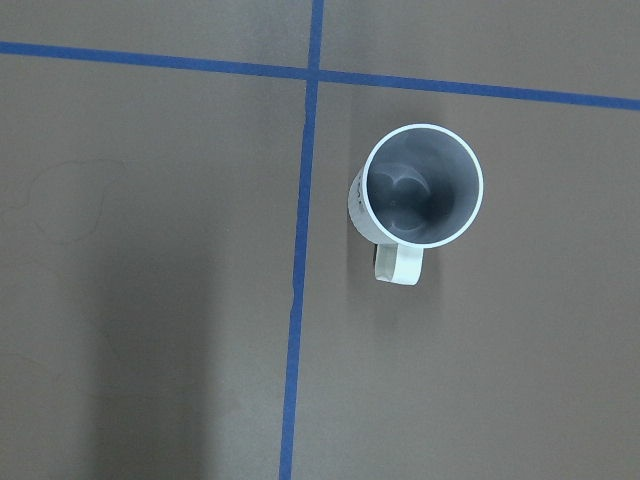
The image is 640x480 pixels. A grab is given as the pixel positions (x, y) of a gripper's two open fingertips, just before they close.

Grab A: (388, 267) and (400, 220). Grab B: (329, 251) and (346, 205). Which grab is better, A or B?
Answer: A

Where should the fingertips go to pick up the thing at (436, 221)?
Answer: [[343, 201], [459, 243]]

